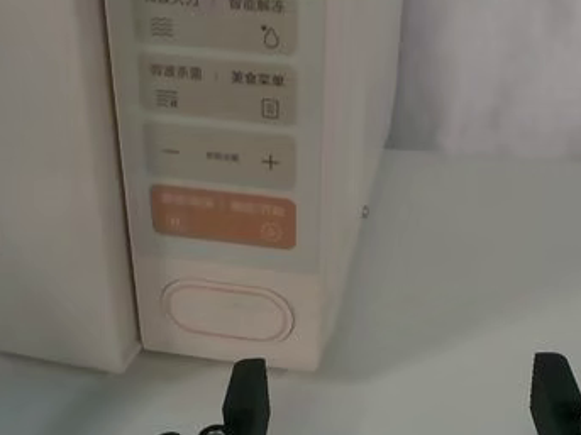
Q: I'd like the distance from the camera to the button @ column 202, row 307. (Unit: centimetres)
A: 28.2 centimetres
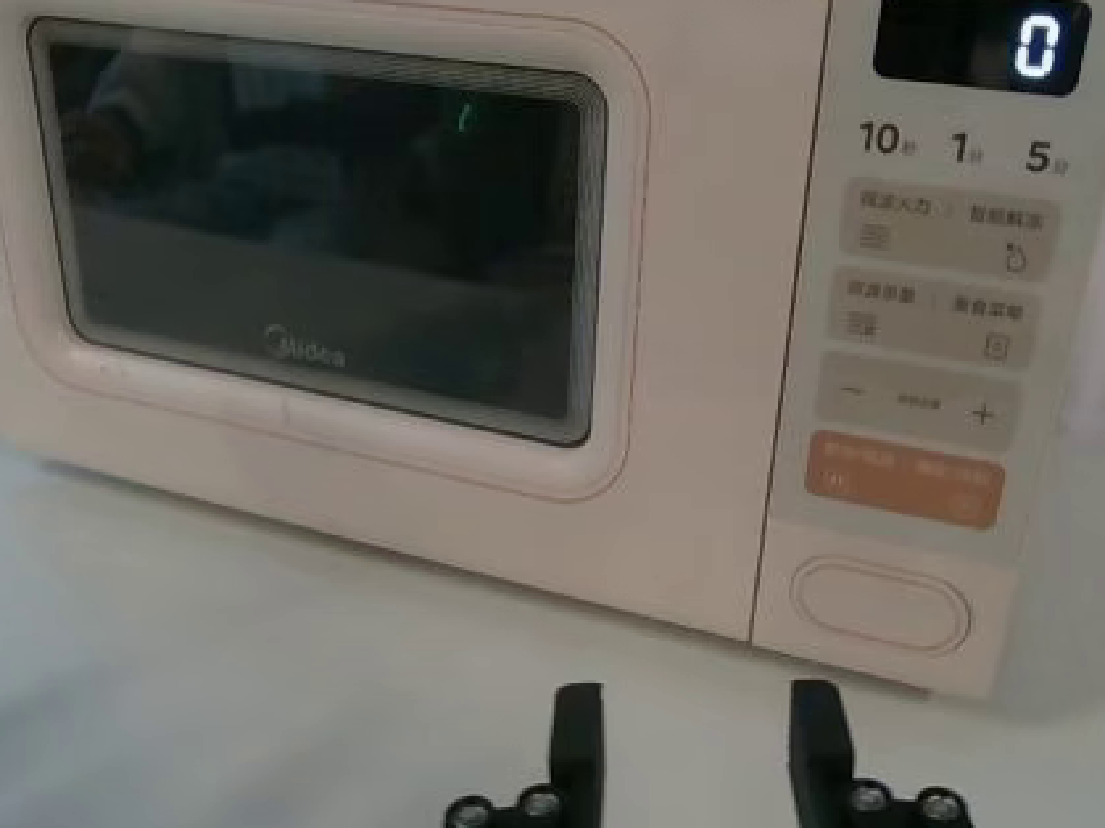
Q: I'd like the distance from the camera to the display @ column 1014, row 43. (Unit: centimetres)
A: 26.9 centimetres
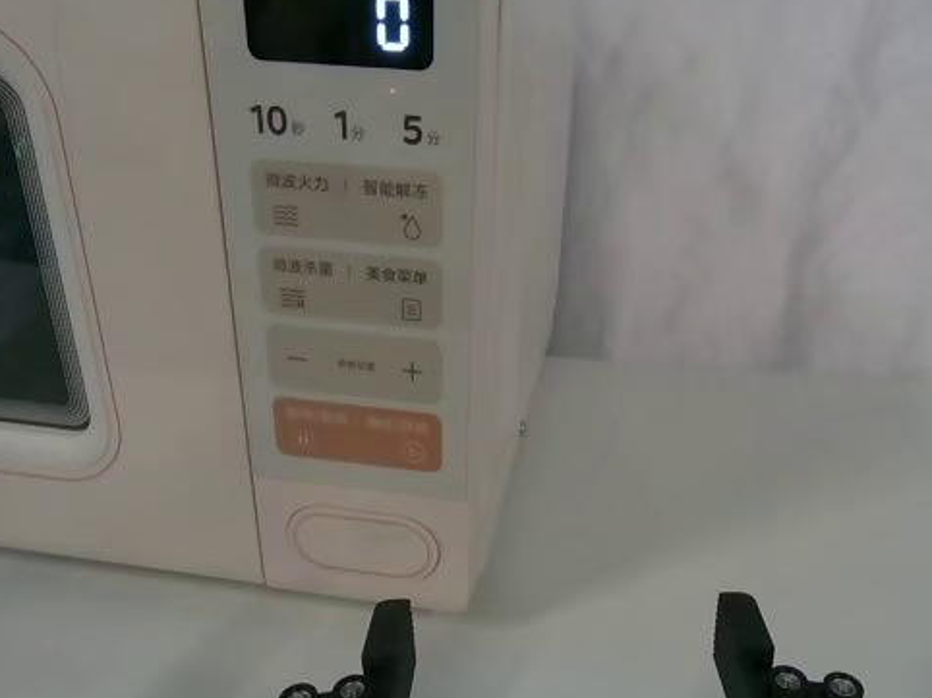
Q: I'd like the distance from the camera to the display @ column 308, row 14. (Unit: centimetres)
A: 20.5 centimetres
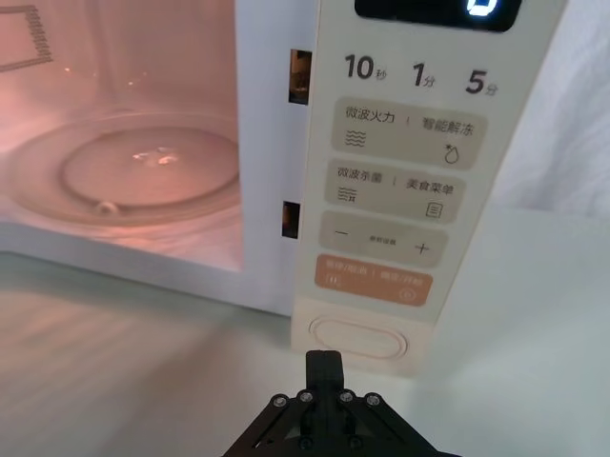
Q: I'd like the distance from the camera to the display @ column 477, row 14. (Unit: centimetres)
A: 12.2 centimetres
